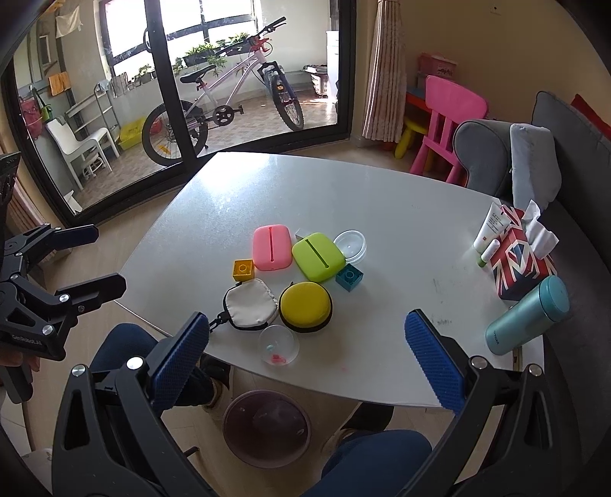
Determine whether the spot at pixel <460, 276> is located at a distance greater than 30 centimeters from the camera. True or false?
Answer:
True.
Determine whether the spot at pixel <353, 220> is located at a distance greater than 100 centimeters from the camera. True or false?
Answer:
False.
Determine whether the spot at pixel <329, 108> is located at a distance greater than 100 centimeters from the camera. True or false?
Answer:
True.
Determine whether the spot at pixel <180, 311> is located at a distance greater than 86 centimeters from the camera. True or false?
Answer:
False.
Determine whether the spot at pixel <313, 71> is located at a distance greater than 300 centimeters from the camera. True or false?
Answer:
False.
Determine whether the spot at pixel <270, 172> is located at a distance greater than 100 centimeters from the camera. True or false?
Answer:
False.
